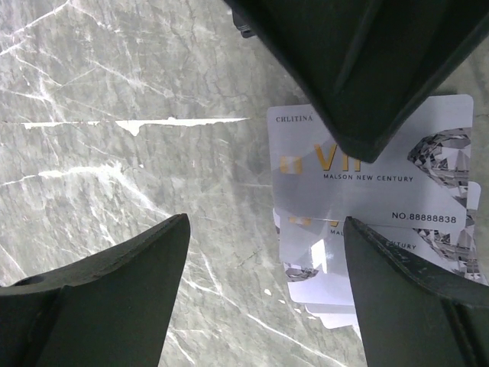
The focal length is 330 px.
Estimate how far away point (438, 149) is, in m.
0.13
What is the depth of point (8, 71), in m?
0.26
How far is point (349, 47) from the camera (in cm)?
8.9
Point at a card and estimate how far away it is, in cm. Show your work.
Pixel: (403, 191)
Edge pixels: (271, 164), (468, 164)
Size in pixels = 468 − 271 = 197 px
Actual size ≈ 8.6 cm
Distance = focal length × actual size ÷ size in pixels = 330 × 8.6 ÷ 197 = 14.4 cm
